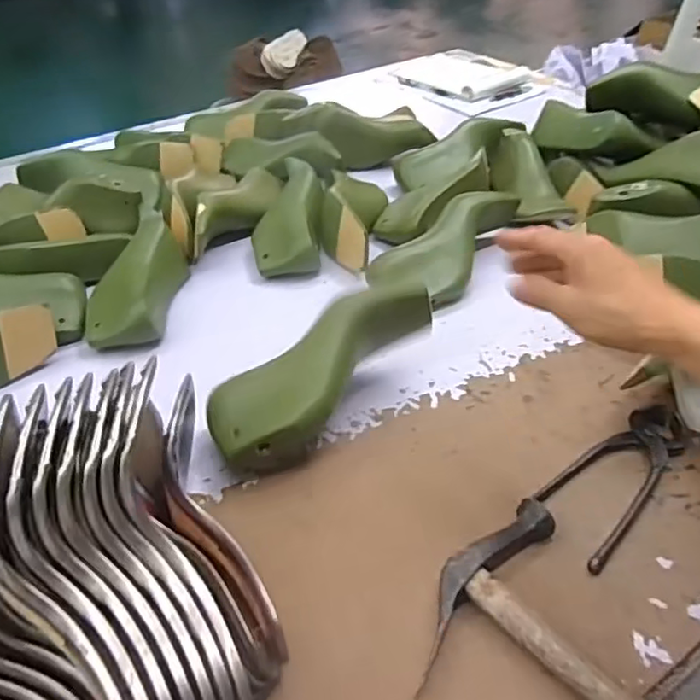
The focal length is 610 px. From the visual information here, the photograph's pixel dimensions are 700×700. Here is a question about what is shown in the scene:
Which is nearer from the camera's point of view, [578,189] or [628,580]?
[628,580]

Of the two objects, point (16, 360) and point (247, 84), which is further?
point (247, 84)

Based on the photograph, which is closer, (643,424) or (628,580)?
(628,580)

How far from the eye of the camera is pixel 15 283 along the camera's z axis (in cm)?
67.3

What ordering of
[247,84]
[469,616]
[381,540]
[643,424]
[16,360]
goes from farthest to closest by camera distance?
[247,84]
[16,360]
[643,424]
[381,540]
[469,616]

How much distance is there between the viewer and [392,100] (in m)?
1.282

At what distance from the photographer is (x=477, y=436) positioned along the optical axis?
558 mm

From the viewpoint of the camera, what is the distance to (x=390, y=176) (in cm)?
94.8

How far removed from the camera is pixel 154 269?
68.5 centimetres

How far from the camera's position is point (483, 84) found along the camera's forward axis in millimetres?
1199

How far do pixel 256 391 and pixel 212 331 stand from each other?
202 mm

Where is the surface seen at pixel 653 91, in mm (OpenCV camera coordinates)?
(401, -344, 796)

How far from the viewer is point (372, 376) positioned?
24.60 inches

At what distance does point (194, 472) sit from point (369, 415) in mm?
166

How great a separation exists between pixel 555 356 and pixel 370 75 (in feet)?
3.217

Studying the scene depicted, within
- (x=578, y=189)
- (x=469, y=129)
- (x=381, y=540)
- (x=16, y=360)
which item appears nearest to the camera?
(x=381, y=540)

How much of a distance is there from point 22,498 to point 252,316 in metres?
0.400

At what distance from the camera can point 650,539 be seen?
0.487m

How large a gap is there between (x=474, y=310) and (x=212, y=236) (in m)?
0.336

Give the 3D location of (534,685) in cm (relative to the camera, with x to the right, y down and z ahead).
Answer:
(11.2, 20.2, 40.8)

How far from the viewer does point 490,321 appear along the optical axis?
0.688 metres

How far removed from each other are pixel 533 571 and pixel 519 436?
121 mm

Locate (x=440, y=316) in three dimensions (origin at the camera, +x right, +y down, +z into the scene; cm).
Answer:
(10.2, -4.1, 69.9)
